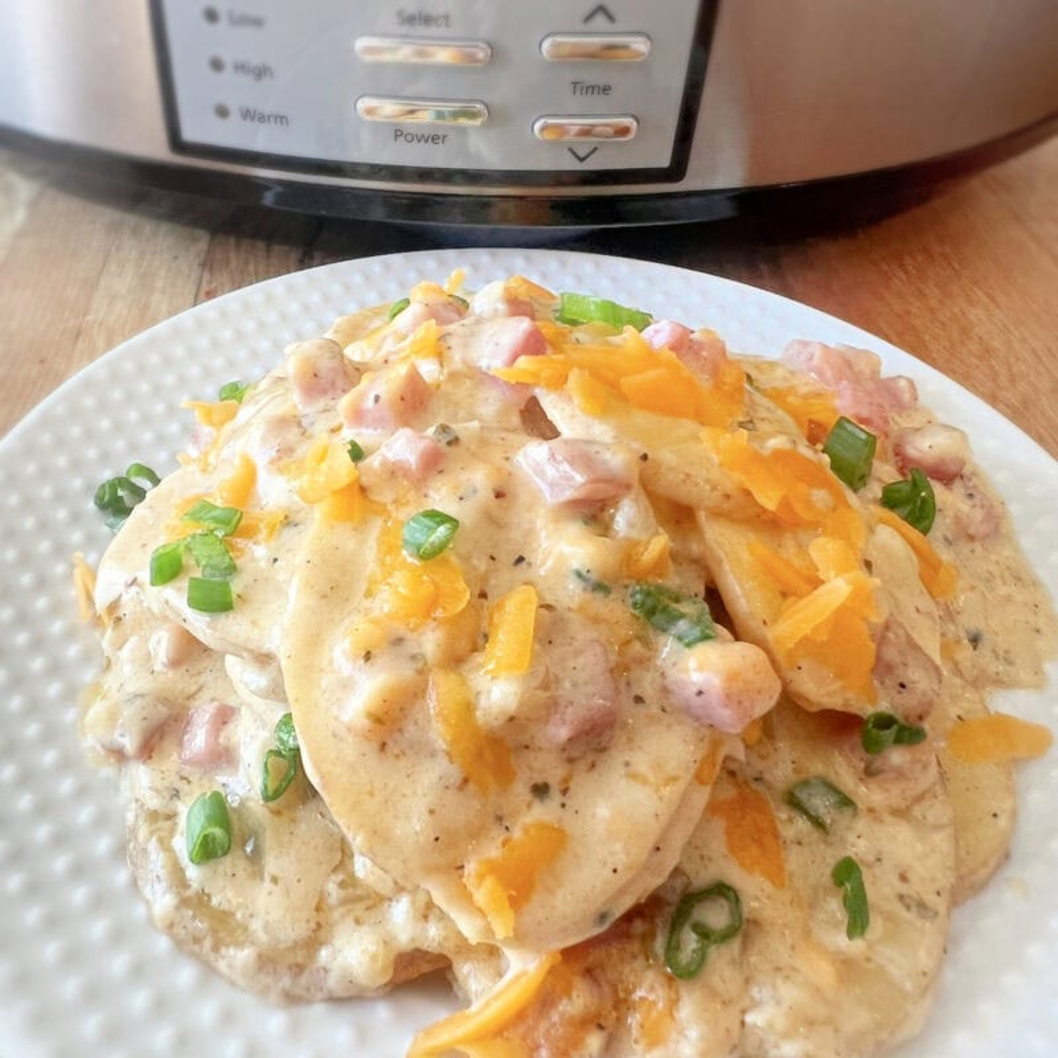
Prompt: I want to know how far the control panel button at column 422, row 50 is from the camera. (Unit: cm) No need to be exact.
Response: about 28 cm

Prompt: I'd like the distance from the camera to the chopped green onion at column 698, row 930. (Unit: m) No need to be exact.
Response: about 0.21 m

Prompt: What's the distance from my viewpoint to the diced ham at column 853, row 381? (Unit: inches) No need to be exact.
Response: about 11 in

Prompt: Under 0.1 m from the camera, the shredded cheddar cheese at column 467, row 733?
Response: no

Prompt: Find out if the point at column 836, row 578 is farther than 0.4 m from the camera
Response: no

